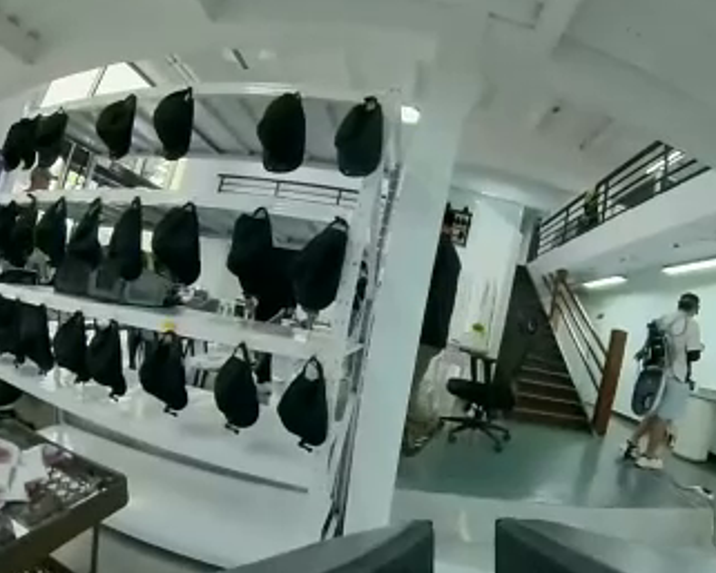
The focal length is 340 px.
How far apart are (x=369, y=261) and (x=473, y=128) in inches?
251.67

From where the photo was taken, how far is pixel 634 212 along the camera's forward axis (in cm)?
317.2

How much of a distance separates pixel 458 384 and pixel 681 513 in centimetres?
187.2

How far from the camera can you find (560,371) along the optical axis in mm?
3645

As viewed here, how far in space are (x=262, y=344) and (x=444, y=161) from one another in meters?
1.13

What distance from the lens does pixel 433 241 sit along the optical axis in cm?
150.3

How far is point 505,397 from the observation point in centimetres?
231.8

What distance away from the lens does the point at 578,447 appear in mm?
2330

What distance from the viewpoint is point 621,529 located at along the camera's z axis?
1193 millimetres

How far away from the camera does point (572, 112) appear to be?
5.43 m

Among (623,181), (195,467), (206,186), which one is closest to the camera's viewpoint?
(195,467)

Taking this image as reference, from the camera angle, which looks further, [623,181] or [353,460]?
[623,181]

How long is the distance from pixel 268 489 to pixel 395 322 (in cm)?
113.4

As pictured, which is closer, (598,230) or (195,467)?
(195,467)

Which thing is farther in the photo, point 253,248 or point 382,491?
point 382,491

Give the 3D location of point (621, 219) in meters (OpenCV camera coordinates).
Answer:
(3.200, -1.018, 3.461)

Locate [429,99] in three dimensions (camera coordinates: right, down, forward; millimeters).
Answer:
(298, -916, 1570)

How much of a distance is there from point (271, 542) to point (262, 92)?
67.42 inches

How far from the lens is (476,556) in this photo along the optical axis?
127.7 cm

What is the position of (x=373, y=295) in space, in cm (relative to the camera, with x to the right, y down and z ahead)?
(6.7, 3.8, 152.3)

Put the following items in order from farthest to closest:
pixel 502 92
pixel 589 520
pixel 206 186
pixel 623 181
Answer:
pixel 206 186 > pixel 502 92 > pixel 623 181 > pixel 589 520

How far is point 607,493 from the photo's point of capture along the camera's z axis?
1.44 m

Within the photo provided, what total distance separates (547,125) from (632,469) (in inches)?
258.52
